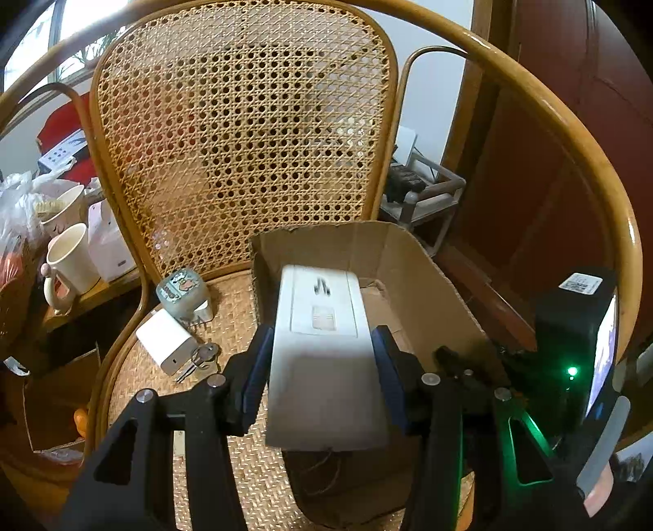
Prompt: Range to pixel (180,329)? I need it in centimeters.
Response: 23.5 centimeters, roughly.

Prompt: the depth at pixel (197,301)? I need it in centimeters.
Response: 25.9 centimeters or so.

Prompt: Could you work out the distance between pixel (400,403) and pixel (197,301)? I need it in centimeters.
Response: Approximately 25.1 centimeters.

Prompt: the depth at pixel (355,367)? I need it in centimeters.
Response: It's about 10.5 centimeters away.

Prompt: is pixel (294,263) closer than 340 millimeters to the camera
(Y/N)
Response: Y

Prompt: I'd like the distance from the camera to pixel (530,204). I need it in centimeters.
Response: It's 67.8 centimeters away.

